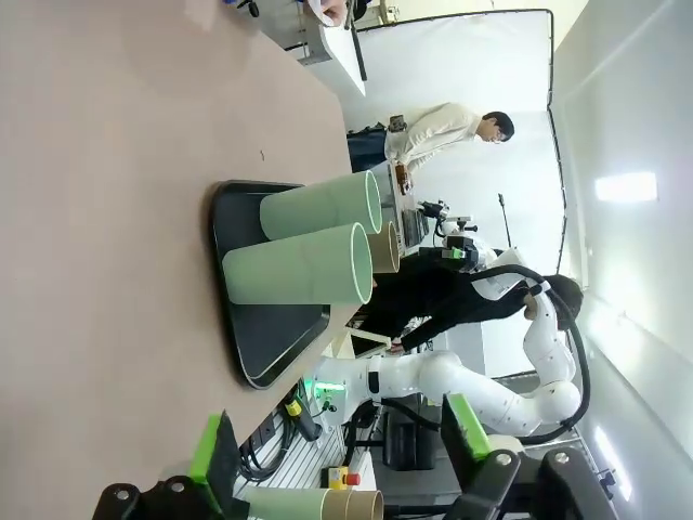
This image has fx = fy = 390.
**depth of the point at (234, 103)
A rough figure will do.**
About 20 inches.

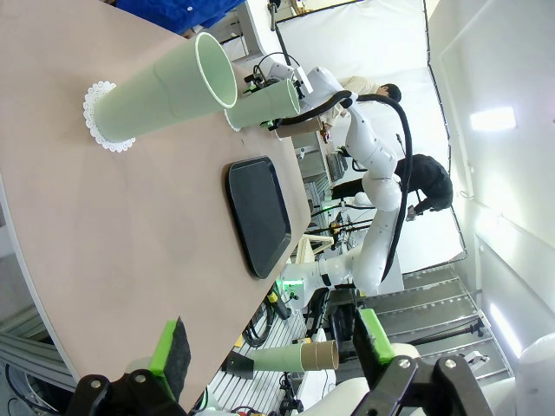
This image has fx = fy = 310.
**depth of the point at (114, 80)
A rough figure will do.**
About 14 inches.

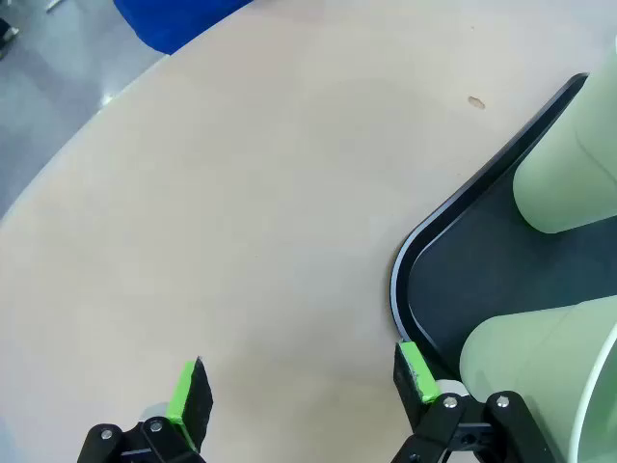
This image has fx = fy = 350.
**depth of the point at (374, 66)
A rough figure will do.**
About 10 inches.

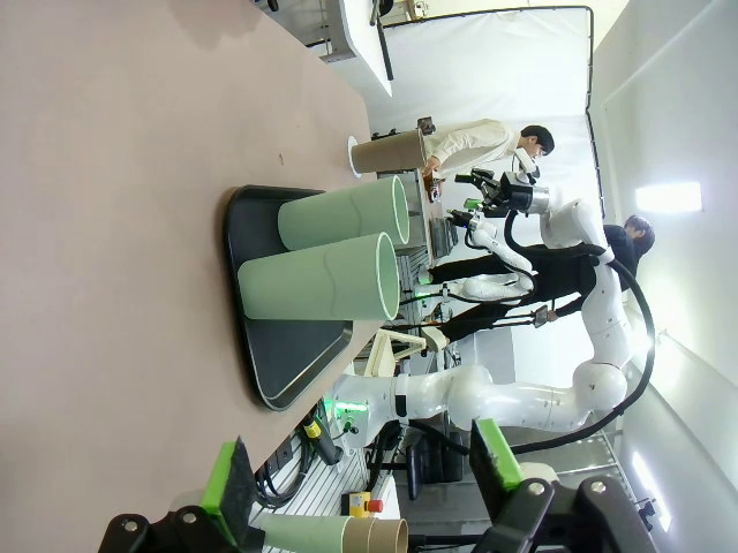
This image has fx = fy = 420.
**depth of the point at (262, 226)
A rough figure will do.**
About 19 inches.

